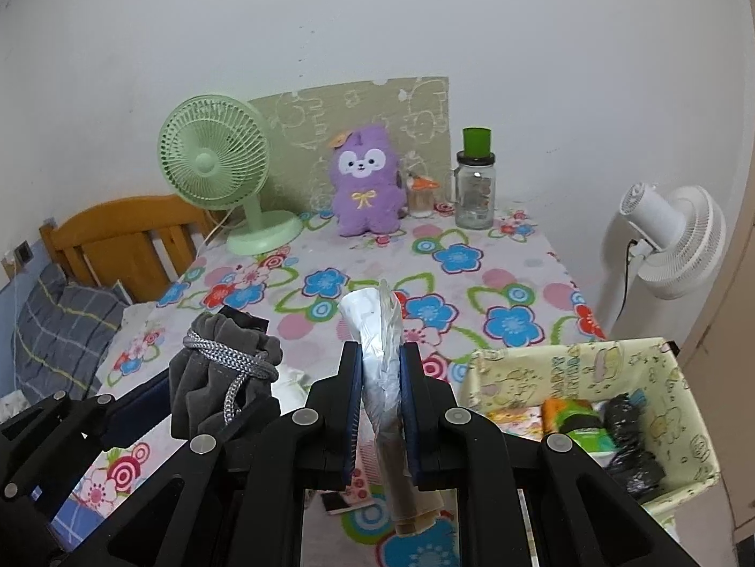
Before I pick it up, is the fuzzy purple plush toy located at (368, 196) wider than 6cm?
Answer:
yes
Which lies at a shorter distance from the camera: the fuzzy purple plush toy located at (368, 196) or the white plastic-wrapped packet located at (371, 312)?
Answer:
the white plastic-wrapped packet
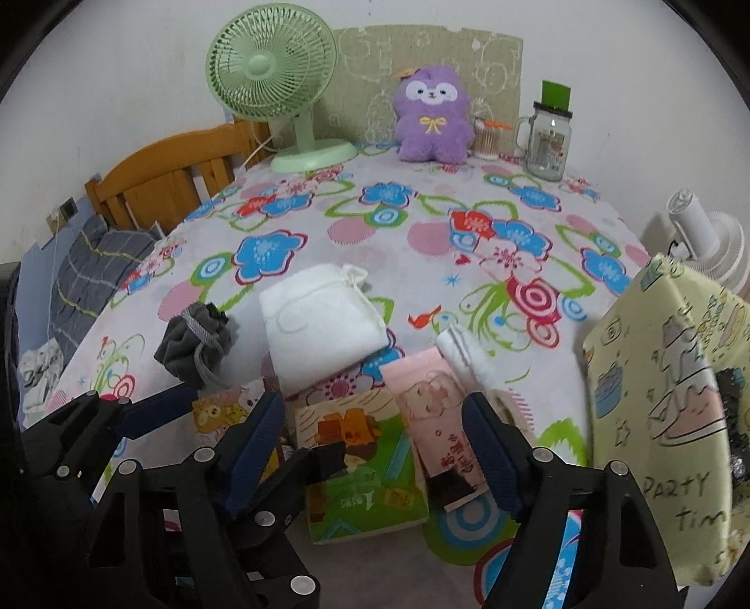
Before I pick it up, is the white cloth located at (324, 326) wider than 10cm?
Answer:
no
